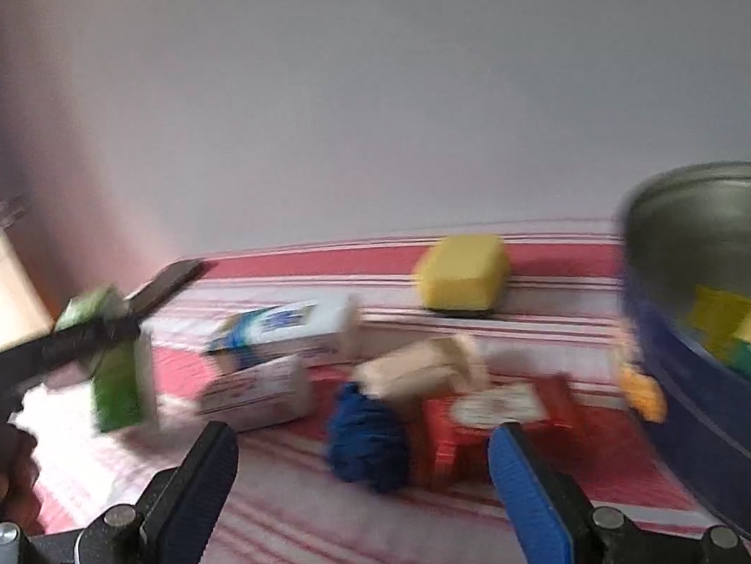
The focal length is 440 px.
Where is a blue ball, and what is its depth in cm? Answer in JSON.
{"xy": [368, 442], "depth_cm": 19.5}
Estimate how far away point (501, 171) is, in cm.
37.3
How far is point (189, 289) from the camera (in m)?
0.509
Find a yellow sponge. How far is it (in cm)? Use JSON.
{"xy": [464, 272], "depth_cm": 30.1}
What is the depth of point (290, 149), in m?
0.453
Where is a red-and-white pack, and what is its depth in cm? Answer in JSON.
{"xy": [258, 392], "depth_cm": 24.8}
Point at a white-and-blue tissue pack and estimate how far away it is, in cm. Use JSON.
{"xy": [286, 325], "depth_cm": 30.3}
